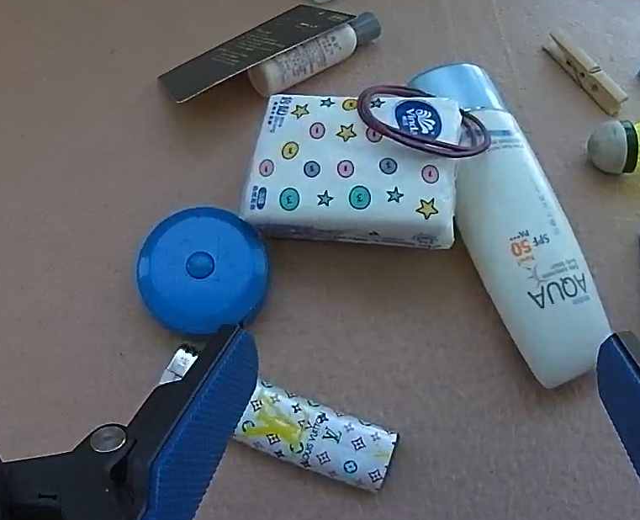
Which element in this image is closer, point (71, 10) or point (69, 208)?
point (69, 208)

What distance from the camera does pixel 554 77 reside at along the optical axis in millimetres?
251

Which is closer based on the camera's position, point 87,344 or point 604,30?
point 87,344

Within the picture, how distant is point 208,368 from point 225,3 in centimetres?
22.8

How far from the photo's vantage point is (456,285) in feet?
0.652

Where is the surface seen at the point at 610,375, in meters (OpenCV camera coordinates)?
(0.062, 0.027, 0.099)

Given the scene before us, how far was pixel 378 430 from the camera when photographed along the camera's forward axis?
16.6 cm

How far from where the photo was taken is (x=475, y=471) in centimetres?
16.9

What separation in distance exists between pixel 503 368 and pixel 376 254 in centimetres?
6.6

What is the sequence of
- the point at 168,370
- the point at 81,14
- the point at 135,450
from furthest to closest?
the point at 81,14, the point at 168,370, the point at 135,450

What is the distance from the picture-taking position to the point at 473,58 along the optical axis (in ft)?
0.831

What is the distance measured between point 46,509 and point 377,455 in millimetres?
115

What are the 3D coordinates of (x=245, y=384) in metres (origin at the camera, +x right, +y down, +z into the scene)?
(-0.017, 0.028, 0.114)

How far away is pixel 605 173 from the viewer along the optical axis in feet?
0.741

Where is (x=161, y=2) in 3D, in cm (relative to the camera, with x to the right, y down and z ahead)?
(-9.6, -13.9, 25.8)

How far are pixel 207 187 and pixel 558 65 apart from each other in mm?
204

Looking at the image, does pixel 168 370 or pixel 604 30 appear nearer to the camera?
pixel 168 370

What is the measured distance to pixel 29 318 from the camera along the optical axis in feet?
0.599

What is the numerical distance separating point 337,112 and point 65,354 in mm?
140

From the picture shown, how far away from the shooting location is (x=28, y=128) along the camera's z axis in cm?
21.8

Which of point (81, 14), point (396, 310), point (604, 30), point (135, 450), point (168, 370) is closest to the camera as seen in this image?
point (135, 450)

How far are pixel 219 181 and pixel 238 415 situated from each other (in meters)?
0.125

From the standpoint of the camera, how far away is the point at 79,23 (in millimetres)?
249
